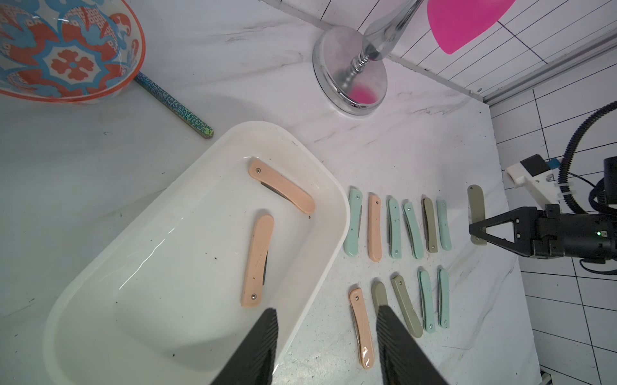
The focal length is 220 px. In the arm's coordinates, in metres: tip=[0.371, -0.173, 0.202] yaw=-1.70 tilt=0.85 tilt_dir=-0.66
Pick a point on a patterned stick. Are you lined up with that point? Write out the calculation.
Patterned stick: pixel (189, 118)
Going straight down, the gripper lands at: (239, 274)
Gap right in the image ≈ -0.068 m
Gap up in the image ≈ 0.164 m
Image right, in the arm's axes = (cos(yaw), sin(yaw)) = (cos(-1.70), sin(-1.70)) = (-0.129, -0.992)
Image up, in the arm's axes = (-sin(yaw), cos(yaw)) = (0.992, -0.129)
Move = gap right · image right + gap up · image up = -0.068 · (-0.129, -0.992) + 0.164 · (0.992, -0.129) = (0.171, 0.046) m
Goal = tip + move = (0.371, -0.173) + (0.171, 0.046) = (0.542, -0.127) m
Distance to move = √(0.171² + 0.046²) = 0.177 m
Lined up (within 0.02 m)? 0.177 ≥ 0.02, so no
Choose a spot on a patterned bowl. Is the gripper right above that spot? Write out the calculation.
Patterned bowl: pixel (71, 44)
Going straight down, the gripper lands at: (239, 274)
Gap right in the image ≈ -0.166 m
Gap up in the image ≈ 0.199 m
Image right, in the arm's axes = (cos(yaw), sin(yaw)) = (cos(-1.70), sin(-1.70)) = (-0.129, -0.992)
Image up, in the arm's axes = (-sin(yaw), cos(yaw)) = (0.992, -0.129)
Move = gap right · image right + gap up · image up = -0.166 · (-0.129, -0.992) + 0.199 · (0.992, -0.129) = (0.219, 0.139) m
Goal = tip + move = (0.371, -0.173) + (0.219, 0.139) = (0.590, -0.034) m
Distance to move = √(0.219² + 0.139²) = 0.259 m
Lined up (within 0.02 m)? 0.259 ≥ 0.02, so no
